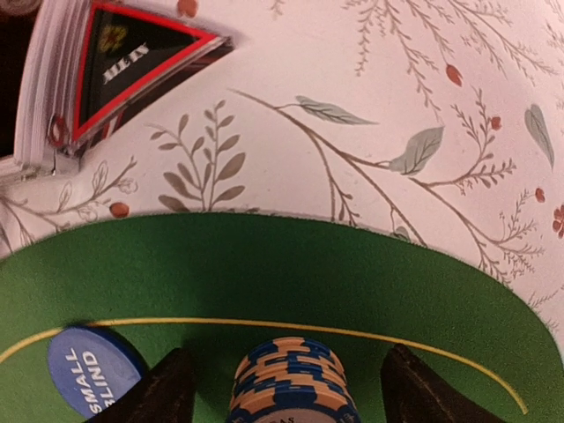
How far must I translate sideways so my jaws align with the black red-edged triangle at (134, 46)? Answer in a sentence. -> The TCP must translate sideways to align with the black red-edged triangle at (134, 46), by 5.3 cm to the left.
Camera-to-black red-edged triangle at (134, 46) range? Answer in a sentence. -> The estimated depth of the black red-edged triangle at (134, 46) from the camera is 8.5 cm.
vertical distance from gripper axis to the black red-edged triangle at (134, 46) (tool frame)? Answer in a sentence. -> For the arm to point straight at the black red-edged triangle at (134, 46), its up/down shift in the gripper's own frame is 10.2 cm up.
